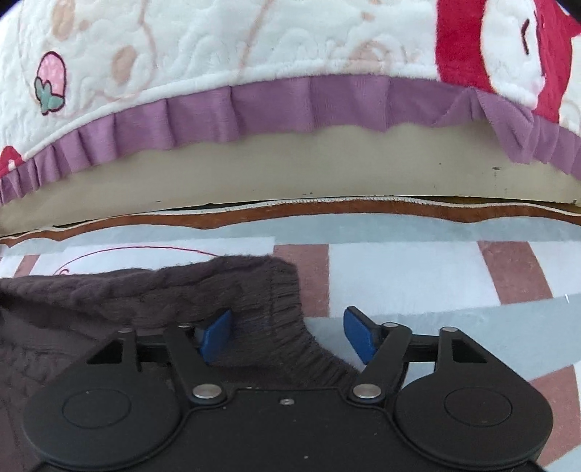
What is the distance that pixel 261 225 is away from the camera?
247mm

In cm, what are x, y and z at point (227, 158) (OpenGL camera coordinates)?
(-5.2, 8.2, -22.7)

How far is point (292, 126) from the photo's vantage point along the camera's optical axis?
0.642 feet

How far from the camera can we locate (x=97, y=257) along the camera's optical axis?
0.821 feet

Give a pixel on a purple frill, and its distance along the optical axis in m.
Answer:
(275, 105), 0.182 m

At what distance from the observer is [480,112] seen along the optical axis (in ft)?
0.494

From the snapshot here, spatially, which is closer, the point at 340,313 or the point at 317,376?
the point at 317,376

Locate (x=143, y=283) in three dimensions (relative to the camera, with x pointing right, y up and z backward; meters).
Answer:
(-0.096, -0.022, -0.164)

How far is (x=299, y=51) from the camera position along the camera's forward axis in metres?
0.149

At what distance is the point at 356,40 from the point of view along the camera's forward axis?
138 mm

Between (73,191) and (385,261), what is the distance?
1.165 feet

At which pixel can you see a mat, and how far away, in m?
(399,275), 0.190 m

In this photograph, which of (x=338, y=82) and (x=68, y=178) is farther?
(x=68, y=178)

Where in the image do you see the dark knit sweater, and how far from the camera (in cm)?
[145,294], 16.2 cm

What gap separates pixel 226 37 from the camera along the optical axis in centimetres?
14.3

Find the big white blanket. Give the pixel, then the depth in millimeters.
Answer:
(225, 39), 144 millimeters

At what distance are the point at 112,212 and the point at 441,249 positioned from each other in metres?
0.354

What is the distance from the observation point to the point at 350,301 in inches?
7.22

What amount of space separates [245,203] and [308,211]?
6.6cm

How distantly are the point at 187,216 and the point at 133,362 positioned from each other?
224 millimetres

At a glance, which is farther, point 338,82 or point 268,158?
point 268,158
